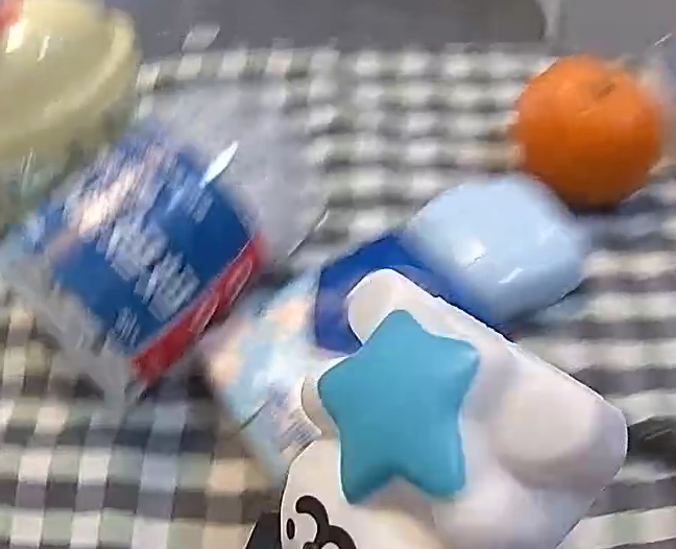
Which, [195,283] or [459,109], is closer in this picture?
[195,283]

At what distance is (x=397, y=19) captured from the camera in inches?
52.46

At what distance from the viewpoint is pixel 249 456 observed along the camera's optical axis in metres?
0.178

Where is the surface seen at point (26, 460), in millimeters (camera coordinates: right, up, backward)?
(-99, -54, -178)

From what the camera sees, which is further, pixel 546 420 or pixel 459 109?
pixel 459 109

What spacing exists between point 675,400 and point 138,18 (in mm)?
1528

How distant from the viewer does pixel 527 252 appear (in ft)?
0.655

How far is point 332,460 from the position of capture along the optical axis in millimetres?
93

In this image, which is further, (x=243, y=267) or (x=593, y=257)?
(x=593, y=257)

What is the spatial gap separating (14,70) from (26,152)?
0.097 feet

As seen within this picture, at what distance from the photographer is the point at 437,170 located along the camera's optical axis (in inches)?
9.70

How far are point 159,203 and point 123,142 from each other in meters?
0.028

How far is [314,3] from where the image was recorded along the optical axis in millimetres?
1393

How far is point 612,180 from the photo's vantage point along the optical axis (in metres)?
0.223

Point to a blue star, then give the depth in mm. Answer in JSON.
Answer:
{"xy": [443, 471], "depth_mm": 78}

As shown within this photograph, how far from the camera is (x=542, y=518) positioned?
0.078 metres

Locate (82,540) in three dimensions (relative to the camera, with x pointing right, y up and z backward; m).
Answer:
(-0.075, -0.073, -0.162)

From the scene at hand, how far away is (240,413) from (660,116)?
18.8 centimetres
